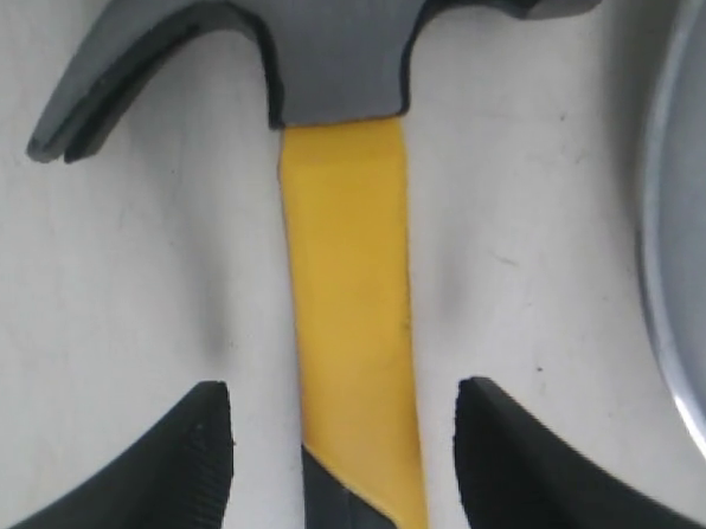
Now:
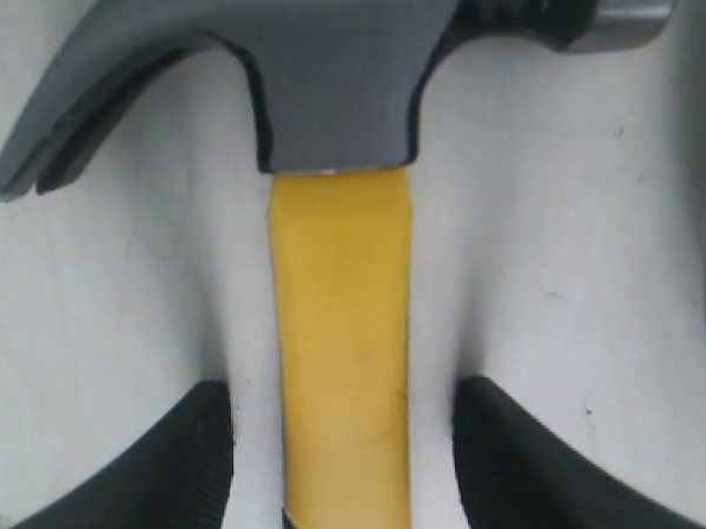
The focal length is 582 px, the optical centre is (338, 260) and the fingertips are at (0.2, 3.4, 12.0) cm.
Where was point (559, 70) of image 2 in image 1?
[510, 60]
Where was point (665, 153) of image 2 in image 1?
[598, 136]
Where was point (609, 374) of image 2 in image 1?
[556, 335]
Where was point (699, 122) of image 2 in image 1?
[626, 109]
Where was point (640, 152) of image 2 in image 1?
[577, 135]
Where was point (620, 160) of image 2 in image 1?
[560, 143]
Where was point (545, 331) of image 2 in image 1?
[501, 295]
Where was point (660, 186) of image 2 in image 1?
[594, 163]
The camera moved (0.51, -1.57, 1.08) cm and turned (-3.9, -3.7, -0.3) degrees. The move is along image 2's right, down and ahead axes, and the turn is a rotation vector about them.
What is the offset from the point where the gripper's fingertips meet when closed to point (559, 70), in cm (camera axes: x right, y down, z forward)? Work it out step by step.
In image 1: (510, 60)
Lens distortion: small
Without the rotation = (510, 60) rotated by (3.9, 3.7, 0.3) degrees = (558, 11)
Disparity in y = 11 - 70 = -59 px
Pixels from centre = 11 - 260 = -249 px
Depth = (focal length · move down - pixels from centre · move ahead) / disparity = (582 · (-1.57) - (-249) · 1.08) / (-59) = (-913.74 - (-268.92)) / (-59) = -644.82 / (-59) = 10.9 cm
Right of the camera = (x - centre x) · depth / focal length = (559 - 338) · 10.9 / 582 = 4.1 cm
Down from the camera = (y - centre y) · depth / focal length = (70 - 260) · 10.9 / 582 = -3.6 cm
From the fingertips = (right, down, depth) - fingertips = (4.1, -3.6, 10.9) - (0.2, 3.4, 12.0) = (3.9, -7.0, -1.1) cm
Would closing now pinch that exact spot? no
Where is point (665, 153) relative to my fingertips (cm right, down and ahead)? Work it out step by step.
In image 1: (598, 136)
Lens distortion: small
Without the rotation = (598, 136) rotated by (3.9, 3.7, 0.3) degrees = (650, 91)
Disparity in y = 91 - 153 = -62 px
Pixels from centre = 91 - 260 = -169 px
Depth = (focal length · move down - pixels from centre · move ahead) / disparity = (582 · (-1.57) - (-169) · 1.08) / (-62) = (-913.74 - (-182.52)) / (-62) = -731.22 / (-62) = 11.8 cm
Right of the camera = (x - centre x) · depth / focal length = (665 - 338) · 11.8 / 582 = 6.6 cm
Down from the camera = (y - centre y) · depth / focal length = (153 - 260) · 11.8 / 582 = -2.2 cm
From the fingertips = (right, down, depth) - fingertips = (6.6, -2.2, 11.8) - (0.2, 3.4, 12.0) = (6.4, -5.6, -0.2) cm
Would closing now pinch that exact spot? no
